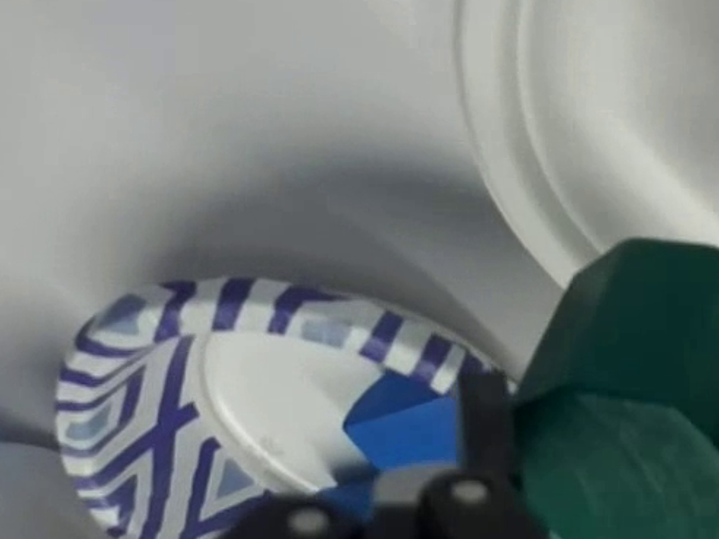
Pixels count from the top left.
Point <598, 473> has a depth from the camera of 0.156 meters.
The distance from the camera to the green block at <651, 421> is 0.149 meters.
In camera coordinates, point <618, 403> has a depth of 0.150 meters.
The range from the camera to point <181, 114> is 0.250 meters.
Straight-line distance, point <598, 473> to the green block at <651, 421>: 0.013 meters.
